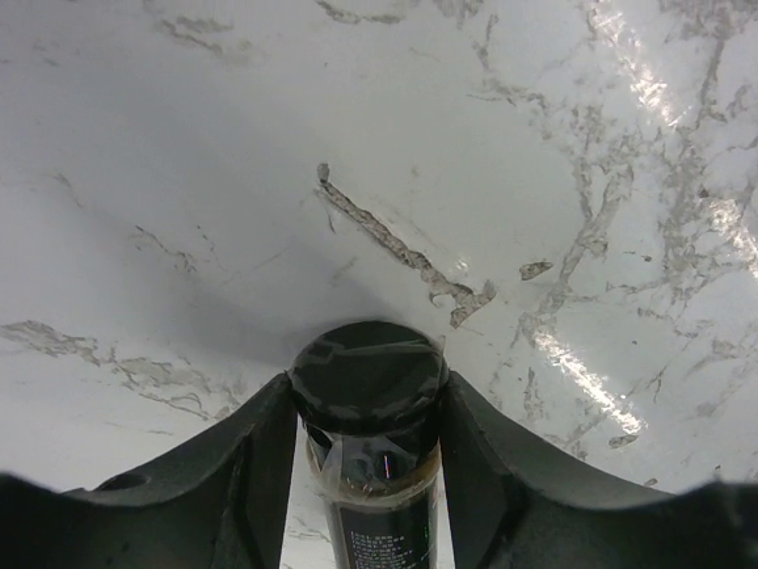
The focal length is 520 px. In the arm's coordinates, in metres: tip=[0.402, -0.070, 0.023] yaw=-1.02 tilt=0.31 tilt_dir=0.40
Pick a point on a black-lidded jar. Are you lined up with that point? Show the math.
Black-lidded jar: pixel (370, 379)
Going straight down, the gripper lands at: (367, 380)
Gap right in the picture: about 0.000 m
Gap up in the picture: about 0.012 m
Picture right, in the arm's axes = (cos(yaw), sin(yaw)) = (cos(-1.02), sin(-1.02)) = (0.523, -0.852)
Picture up, in the arm's axes = (-sin(yaw), cos(yaw)) = (0.852, 0.523)
Move = gap right * picture right + gap up * picture up = 0.000 * (0.523, -0.852) + 0.012 * (0.852, 0.523) = (0.010, 0.006) m
Target = tip + move = (0.402, -0.070) + (0.010, 0.006) = (0.412, -0.064) m
Length of the move = sqrt(0.010^2 + 0.006^2) = 0.012 m
Lined up (within 0.02 m)? 0.012 < 0.02, so yes
